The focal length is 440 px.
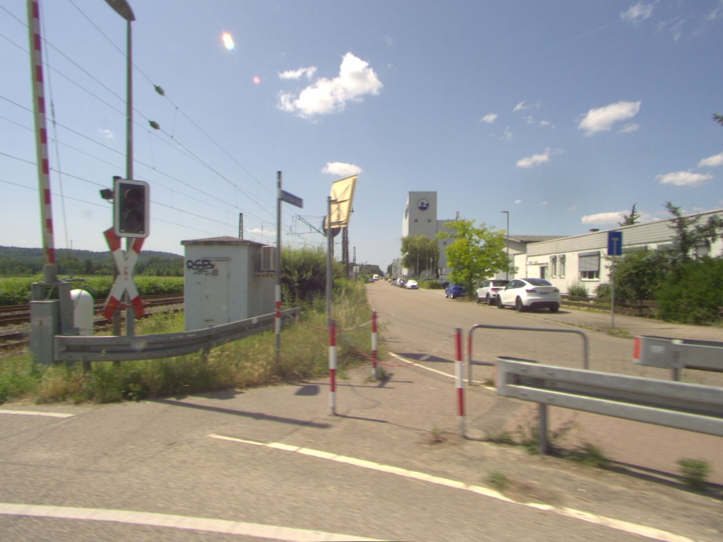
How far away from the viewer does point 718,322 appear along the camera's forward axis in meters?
13.8

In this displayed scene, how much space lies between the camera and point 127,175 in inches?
280

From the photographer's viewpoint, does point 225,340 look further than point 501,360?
No

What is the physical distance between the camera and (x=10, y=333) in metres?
13.0

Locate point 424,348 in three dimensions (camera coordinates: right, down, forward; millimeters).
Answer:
(1390, 1628, 9680)

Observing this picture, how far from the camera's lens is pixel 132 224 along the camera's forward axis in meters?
6.27

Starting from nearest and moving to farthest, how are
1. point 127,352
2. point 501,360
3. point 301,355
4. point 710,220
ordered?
1. point 127,352
2. point 301,355
3. point 501,360
4. point 710,220

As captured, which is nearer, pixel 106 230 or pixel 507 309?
pixel 106 230

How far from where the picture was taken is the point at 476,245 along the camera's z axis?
3218 centimetres

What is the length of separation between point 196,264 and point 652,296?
56.6ft

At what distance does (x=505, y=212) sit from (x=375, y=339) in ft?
87.2

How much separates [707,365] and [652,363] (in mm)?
472

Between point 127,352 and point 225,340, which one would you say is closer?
point 127,352

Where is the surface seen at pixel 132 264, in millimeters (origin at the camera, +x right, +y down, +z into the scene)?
(-3363, -86, 6521)

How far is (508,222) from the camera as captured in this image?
33.4 metres

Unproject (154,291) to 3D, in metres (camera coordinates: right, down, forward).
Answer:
(-18.95, 1.81, 40.57)

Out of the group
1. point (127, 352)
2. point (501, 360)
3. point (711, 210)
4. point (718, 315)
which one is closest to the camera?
point (127, 352)

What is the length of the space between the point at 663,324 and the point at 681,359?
13.5m

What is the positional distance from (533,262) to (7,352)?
39497 mm

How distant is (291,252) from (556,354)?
470 inches

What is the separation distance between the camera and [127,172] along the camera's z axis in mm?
7093

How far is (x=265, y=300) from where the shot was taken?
12.5 m

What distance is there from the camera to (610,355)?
358 inches
